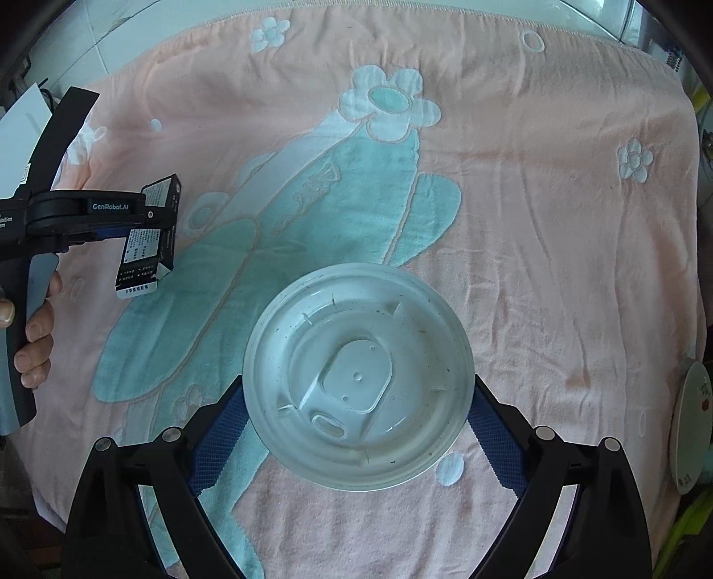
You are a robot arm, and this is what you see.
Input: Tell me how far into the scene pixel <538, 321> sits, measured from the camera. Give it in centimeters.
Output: 17.6cm or so.
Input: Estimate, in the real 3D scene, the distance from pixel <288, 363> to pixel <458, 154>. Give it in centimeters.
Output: It's about 24.8cm.
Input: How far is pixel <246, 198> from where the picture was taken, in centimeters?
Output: 21.8cm from the camera.
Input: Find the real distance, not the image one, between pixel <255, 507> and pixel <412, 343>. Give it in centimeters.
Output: About 14.2cm apart.
